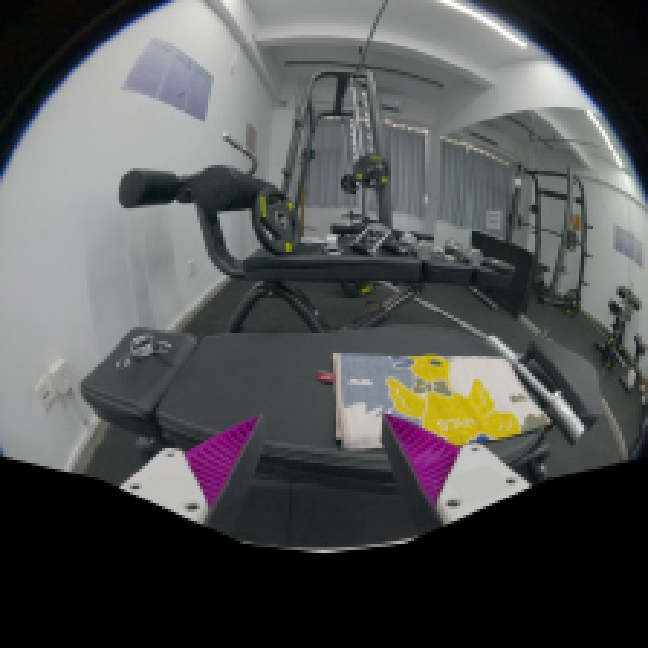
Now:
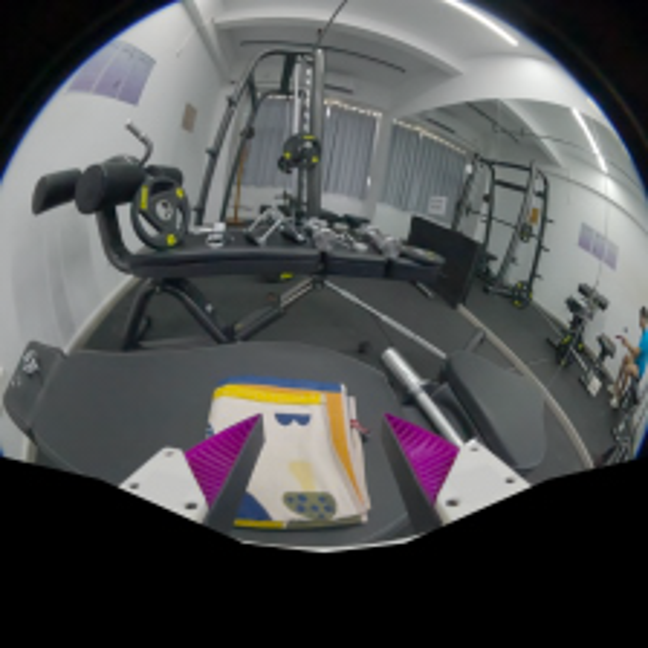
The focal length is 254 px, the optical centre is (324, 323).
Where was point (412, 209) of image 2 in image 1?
[468, 225]
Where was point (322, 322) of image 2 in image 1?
hidden
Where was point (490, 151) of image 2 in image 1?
[530, 161]
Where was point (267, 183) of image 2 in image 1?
[330, 204]
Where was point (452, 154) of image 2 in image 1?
[498, 167]
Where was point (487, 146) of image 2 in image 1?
[527, 155]
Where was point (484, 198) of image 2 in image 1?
[532, 209]
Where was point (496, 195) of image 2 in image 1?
[541, 205]
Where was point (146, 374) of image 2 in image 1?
[321, 347]
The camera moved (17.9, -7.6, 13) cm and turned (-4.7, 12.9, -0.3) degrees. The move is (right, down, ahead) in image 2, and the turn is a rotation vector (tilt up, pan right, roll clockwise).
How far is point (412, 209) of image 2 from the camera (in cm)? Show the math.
Same point in image 1: (468, 225)
Lens distortion: too large to triangulate
Estimated depth: about 478.7 cm
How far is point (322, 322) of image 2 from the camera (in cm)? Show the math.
Same point in image 1: hidden, so can't triangulate
Estimated depth: about 166.3 cm
